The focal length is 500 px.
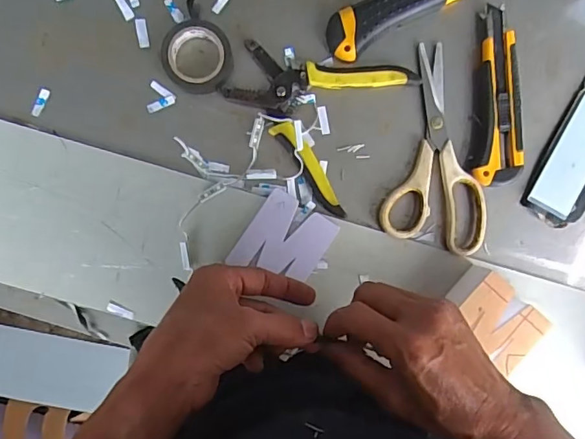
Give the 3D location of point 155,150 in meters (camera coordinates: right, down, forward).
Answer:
(-0.122, -0.061, 0.446)

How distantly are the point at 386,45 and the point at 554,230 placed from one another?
23.0cm

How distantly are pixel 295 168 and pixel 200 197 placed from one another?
89mm

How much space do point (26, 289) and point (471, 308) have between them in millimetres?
388

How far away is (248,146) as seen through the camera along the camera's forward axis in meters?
0.45

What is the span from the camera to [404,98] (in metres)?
0.46

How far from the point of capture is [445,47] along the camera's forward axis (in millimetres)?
457

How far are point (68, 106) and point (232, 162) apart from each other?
0.15 metres

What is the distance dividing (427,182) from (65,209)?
323 millimetres

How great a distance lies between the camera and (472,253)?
451 mm

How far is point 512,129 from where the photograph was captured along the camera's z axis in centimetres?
44.5

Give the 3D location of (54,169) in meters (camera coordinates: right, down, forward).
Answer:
(-0.210, -0.044, 0.442)

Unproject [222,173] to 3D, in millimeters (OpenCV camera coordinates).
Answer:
(-63, -41, 449)

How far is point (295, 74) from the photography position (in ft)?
1.47

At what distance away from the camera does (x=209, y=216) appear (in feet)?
1.48

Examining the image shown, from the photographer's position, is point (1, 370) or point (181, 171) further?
point (1, 370)

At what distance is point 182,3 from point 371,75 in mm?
182

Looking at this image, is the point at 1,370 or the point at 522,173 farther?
the point at 1,370

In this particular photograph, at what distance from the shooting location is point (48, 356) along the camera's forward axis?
4.093 ft

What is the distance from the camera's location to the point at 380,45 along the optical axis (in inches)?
17.77

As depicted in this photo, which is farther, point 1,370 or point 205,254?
point 1,370
